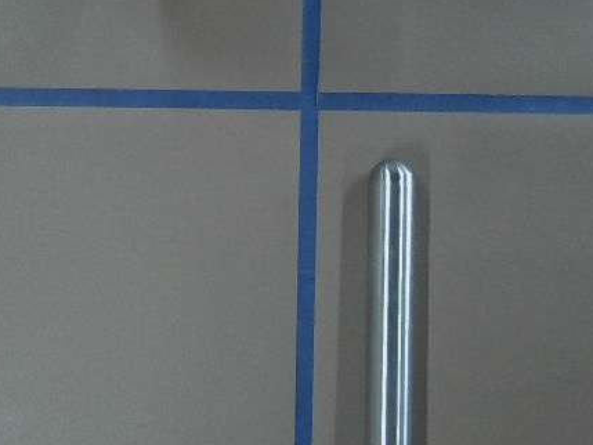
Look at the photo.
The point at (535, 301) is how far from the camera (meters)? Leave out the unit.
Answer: 0.365
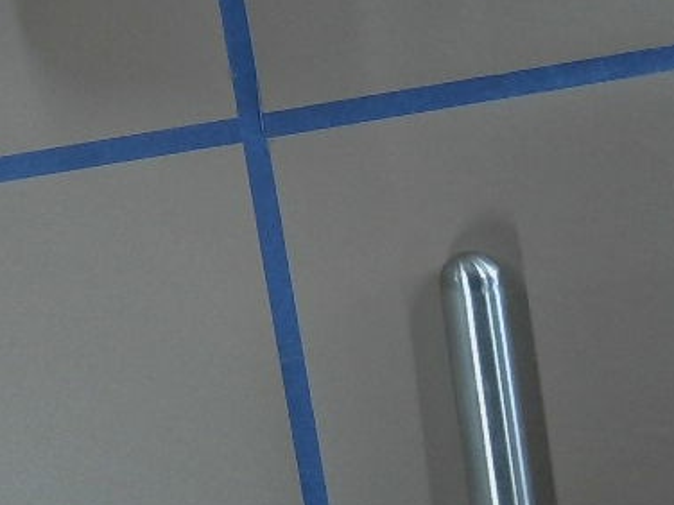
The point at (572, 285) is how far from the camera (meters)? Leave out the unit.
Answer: 0.339
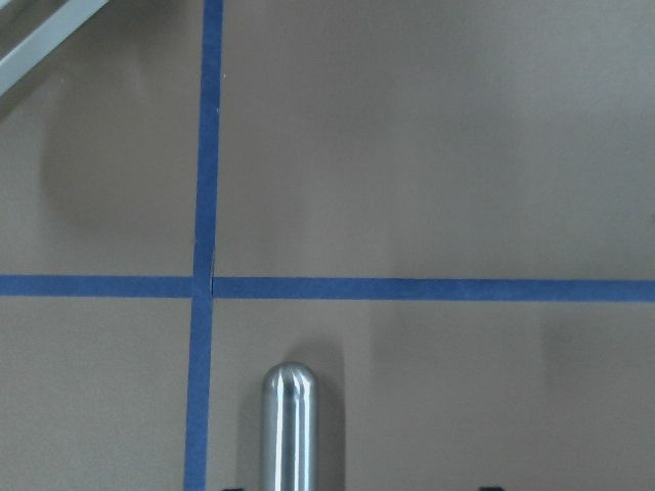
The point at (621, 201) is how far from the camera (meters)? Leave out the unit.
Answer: 0.216
